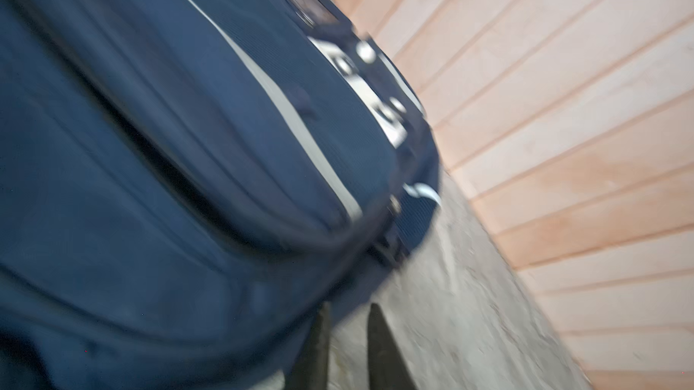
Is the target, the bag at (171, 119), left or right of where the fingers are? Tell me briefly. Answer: Left!
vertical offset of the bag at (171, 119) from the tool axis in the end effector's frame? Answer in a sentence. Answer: The gripper should go 6.0cm up.
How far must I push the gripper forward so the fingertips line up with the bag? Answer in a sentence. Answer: The bag is 3.6cm ahead.
